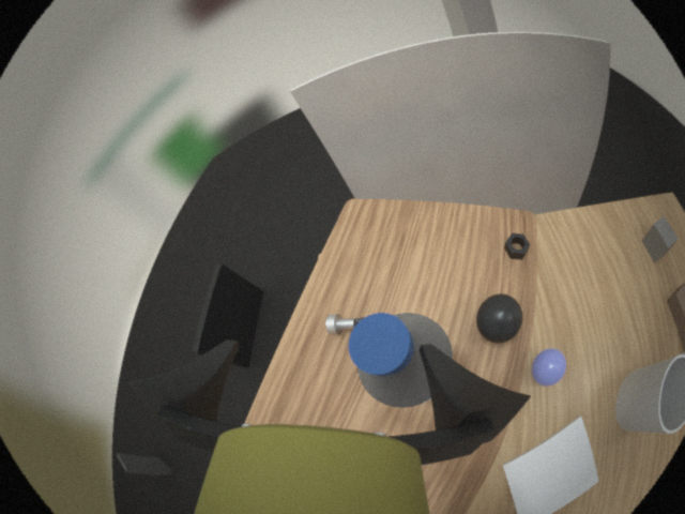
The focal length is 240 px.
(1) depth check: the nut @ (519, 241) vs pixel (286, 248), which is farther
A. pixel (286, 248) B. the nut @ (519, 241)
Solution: A. pixel (286, 248)
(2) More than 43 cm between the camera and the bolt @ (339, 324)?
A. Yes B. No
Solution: B. No
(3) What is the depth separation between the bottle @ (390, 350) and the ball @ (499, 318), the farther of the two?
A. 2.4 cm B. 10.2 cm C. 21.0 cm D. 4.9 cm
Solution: B. 10.2 cm
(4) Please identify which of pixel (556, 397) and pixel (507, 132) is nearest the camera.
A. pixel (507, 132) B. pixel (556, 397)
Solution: B. pixel (556, 397)
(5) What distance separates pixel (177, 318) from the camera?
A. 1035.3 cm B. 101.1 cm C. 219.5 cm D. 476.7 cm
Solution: C. 219.5 cm
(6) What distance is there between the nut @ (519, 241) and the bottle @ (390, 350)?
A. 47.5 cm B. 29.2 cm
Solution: B. 29.2 cm
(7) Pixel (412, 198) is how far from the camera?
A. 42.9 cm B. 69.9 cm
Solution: B. 69.9 cm
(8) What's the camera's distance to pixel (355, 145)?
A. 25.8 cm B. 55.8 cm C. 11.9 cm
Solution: B. 55.8 cm
